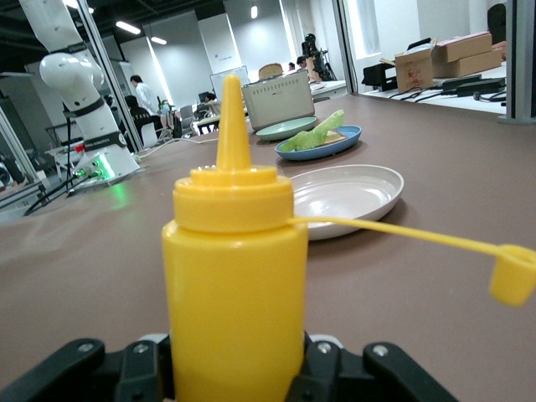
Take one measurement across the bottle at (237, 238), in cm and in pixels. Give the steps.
Real size ~ 4.4 cm
Endpoints: (162, 238), (306, 238)
Size in pixels = 306 - 162 = 144 px
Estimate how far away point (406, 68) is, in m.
1.296
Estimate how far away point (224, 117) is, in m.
0.099
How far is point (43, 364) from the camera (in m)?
0.092
